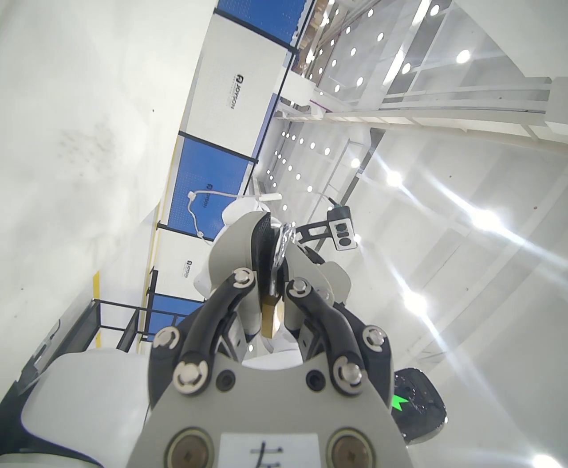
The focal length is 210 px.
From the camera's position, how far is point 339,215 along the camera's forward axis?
31.0cm

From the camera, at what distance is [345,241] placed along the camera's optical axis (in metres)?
0.326

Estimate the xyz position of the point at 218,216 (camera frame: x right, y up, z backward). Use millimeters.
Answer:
(-925, 280, -3366)

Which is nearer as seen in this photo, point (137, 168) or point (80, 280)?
point (80, 280)

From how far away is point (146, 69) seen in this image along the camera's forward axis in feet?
0.958

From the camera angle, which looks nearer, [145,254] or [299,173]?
[145,254]

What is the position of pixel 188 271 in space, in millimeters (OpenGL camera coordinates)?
(-1650, -683, -3950)

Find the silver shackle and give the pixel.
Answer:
(284,241)

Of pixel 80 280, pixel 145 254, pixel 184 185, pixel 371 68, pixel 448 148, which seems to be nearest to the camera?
pixel 80 280

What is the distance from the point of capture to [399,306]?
783.8 cm

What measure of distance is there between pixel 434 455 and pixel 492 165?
7808 millimetres

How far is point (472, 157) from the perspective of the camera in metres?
5.417

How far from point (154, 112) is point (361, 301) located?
10.128m

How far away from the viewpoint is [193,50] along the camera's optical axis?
45.7 centimetres

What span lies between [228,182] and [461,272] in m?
6.963

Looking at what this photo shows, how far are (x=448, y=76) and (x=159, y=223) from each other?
7780 mm

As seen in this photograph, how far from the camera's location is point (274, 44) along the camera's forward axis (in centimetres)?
236.4

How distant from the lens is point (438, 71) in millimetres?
5493
